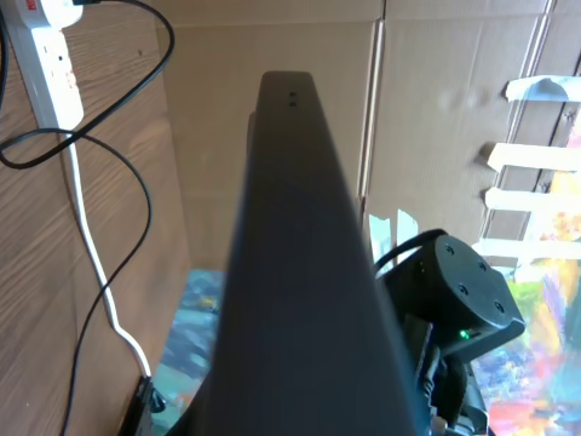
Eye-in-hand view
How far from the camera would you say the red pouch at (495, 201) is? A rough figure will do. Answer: I can't tell, because I don't see any red pouch.
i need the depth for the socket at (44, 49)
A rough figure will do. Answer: 36 centimetres
